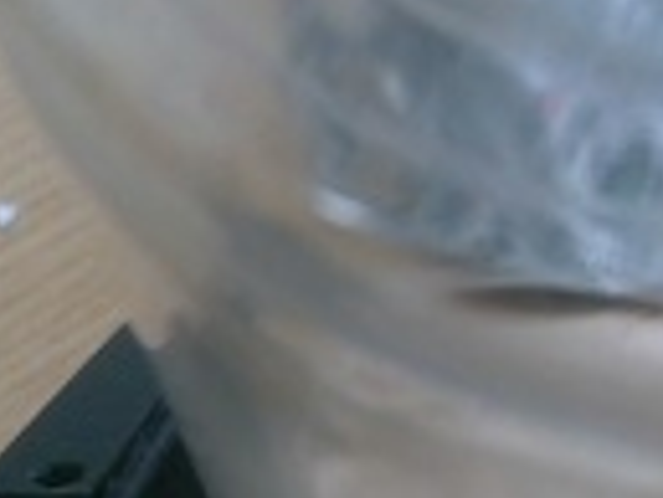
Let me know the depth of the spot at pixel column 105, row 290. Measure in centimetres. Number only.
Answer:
14.8
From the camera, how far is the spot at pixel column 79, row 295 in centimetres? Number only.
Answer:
15.1
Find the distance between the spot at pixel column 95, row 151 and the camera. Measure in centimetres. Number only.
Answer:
15.9
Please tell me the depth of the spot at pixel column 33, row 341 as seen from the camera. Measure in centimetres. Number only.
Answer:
15.0
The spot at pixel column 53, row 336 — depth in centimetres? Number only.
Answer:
15.0
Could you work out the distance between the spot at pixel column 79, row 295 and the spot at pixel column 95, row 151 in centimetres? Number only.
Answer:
2.1
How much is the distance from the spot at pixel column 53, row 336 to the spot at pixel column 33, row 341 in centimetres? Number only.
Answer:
0.3
